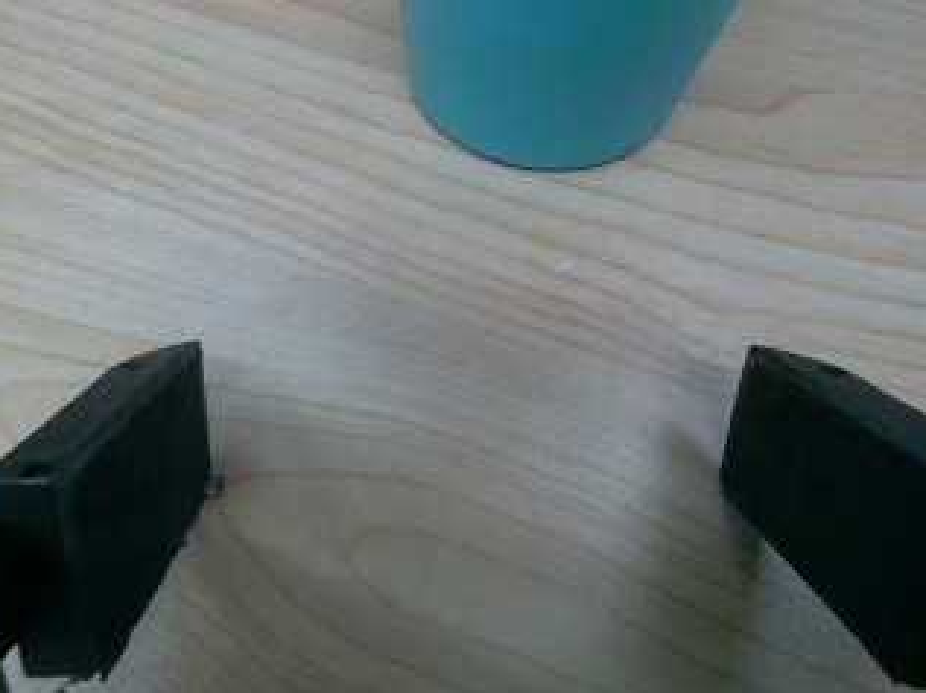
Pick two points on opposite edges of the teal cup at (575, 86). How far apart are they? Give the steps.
Real span ~ 5.3 cm
Edges: (410, 86), (687, 86)
Span in pixels = 687 - 410 = 277 px
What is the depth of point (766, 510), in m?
0.080
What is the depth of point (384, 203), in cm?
12.6
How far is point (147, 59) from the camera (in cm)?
14.6
